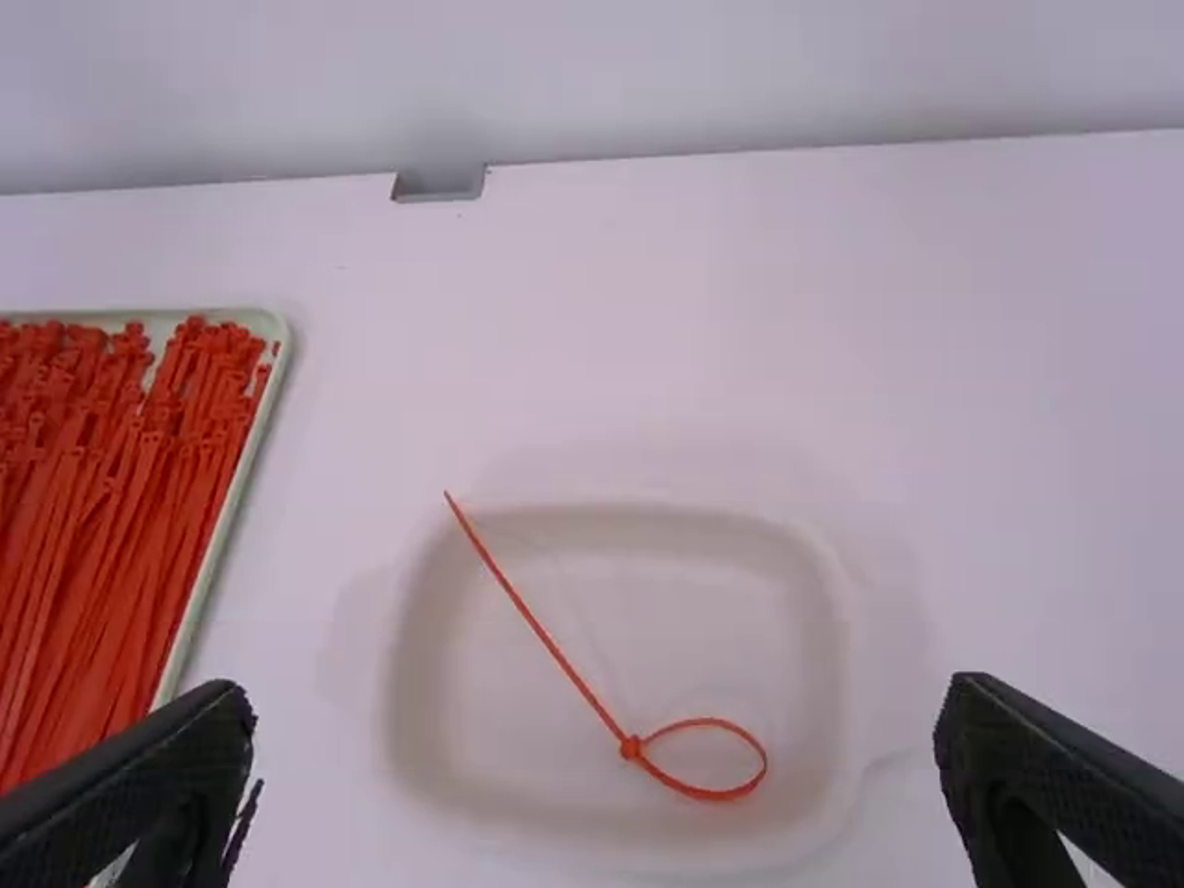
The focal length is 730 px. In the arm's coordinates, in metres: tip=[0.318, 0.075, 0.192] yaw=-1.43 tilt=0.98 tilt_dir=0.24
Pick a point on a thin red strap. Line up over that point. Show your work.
Thin red strap: at (635, 744)
Going straight down, the gripper lands at: (682, 814)
Gap right in the image ≈ -0.017 m
Gap up in the image ≈ 0.027 m
Image right, in the arm's axes = (cos(yaw), sin(yaw)) = (cos(-1.43), sin(-1.43)) = (0.140, -0.990)
Image up, in the arm's axes = (-sin(yaw), cos(yaw)) = (0.990, 0.140)
Move = gap right · image right + gap up · image up = -0.017 · (0.140, -0.990) + 0.027 · (0.990, 0.140) = (0.024, 0.021) m
Target = tip + move = (0.318, 0.075) + (0.024, 0.021) = (0.342, 0.096) m
Distance to move = √(0.024² + 0.021²) = 0.032 m
Lined up before the move (within 0.02 m)? 0.032 ≥ 0.02, so no
